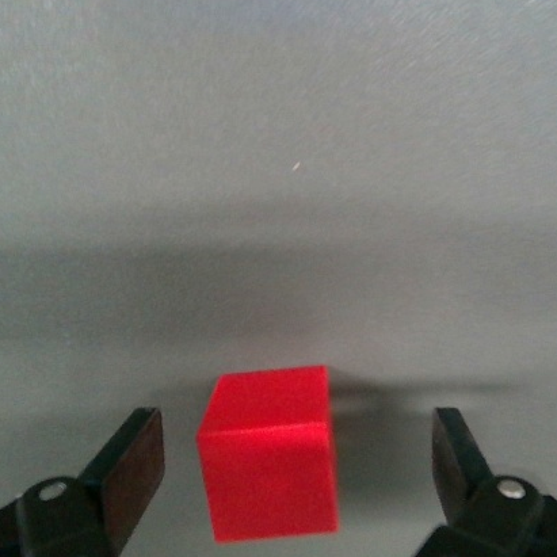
Let me know the depth of the red cube at (x=264, y=438). Report lengths in mm. Format: JSON
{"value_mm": 129}
Width of the red cube at (x=264, y=438) please. Report lengths in mm. Format: JSON
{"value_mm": 33}
How long is the red cube at (x=264, y=438) from one end to the other? Report lengths in mm. Format: JSON
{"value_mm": 47}
